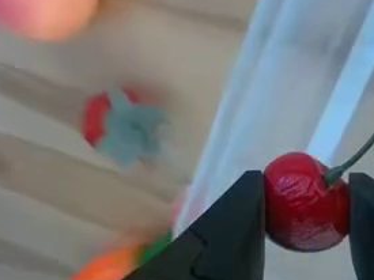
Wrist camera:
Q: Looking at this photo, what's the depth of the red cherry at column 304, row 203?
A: about 9.3 cm
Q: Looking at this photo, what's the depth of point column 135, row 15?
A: about 22.9 cm
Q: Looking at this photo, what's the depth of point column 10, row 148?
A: about 31.2 cm
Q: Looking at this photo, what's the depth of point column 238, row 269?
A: about 6.4 cm
